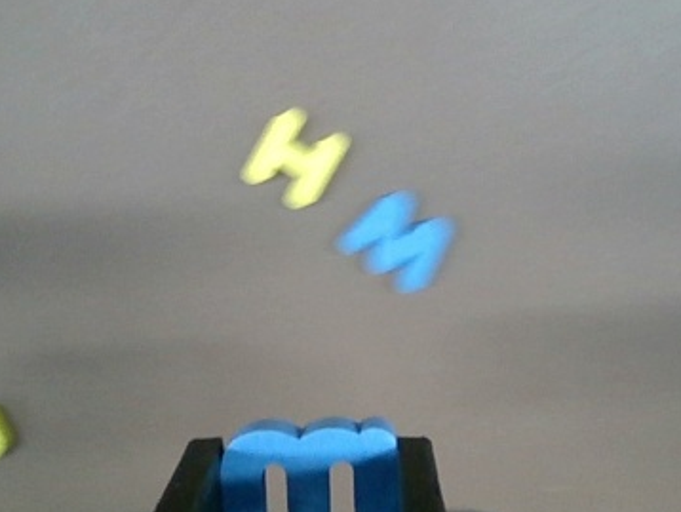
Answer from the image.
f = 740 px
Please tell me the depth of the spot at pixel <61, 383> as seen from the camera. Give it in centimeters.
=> ~33.1 centimeters.
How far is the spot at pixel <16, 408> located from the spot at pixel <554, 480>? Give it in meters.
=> ~0.242 meters.
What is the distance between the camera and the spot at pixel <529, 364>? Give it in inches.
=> ~12.7 inches.
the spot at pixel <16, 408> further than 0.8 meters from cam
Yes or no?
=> No.
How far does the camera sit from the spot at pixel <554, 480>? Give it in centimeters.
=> ~33.3 centimeters.
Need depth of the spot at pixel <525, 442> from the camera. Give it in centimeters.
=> ~33.0 centimeters.
